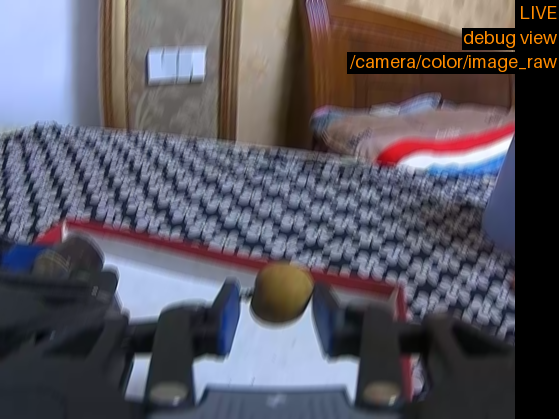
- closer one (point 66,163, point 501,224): point 501,224
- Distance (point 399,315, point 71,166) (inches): 20.8
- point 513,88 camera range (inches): 77.1
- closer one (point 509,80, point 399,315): point 399,315
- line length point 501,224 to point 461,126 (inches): 42.5
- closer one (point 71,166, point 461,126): point 71,166
